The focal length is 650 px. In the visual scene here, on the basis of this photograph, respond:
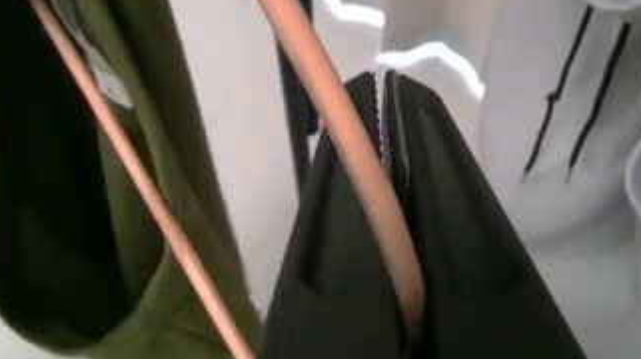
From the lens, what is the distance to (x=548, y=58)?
19.44 inches

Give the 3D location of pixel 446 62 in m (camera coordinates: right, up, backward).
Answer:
(0.295, 0.275, -1.490)

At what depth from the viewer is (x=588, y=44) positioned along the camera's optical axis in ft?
1.389

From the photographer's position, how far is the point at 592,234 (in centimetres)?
42.9

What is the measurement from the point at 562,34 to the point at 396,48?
1.073 metres

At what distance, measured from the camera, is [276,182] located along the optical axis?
1348mm

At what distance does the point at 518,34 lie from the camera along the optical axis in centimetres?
56.0

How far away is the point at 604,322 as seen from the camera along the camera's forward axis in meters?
0.411

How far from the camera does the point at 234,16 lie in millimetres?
1638

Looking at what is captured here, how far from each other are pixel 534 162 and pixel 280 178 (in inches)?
33.70

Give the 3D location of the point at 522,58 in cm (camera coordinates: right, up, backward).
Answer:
(17.6, 10.6, -55.3)

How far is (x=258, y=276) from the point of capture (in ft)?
4.022

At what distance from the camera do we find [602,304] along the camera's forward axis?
0.416 metres

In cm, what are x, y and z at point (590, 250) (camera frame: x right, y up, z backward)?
(18.2, -4.7, -43.9)
